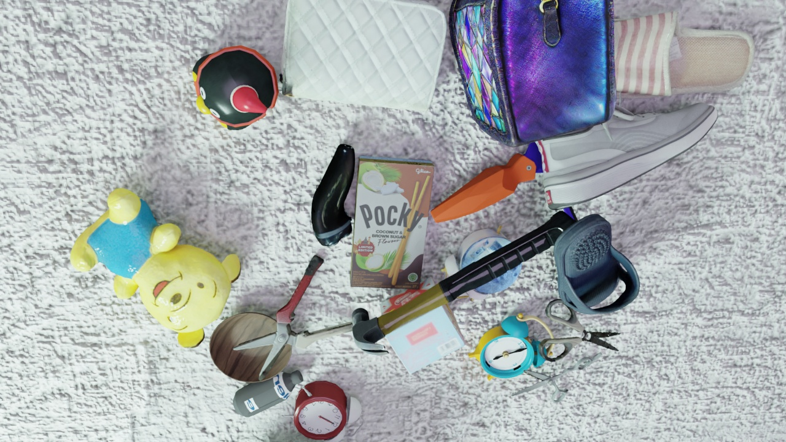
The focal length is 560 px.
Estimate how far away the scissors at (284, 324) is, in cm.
82.6
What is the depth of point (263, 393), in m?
0.845
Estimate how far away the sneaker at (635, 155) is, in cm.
75.9
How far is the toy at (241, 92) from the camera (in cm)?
67.3
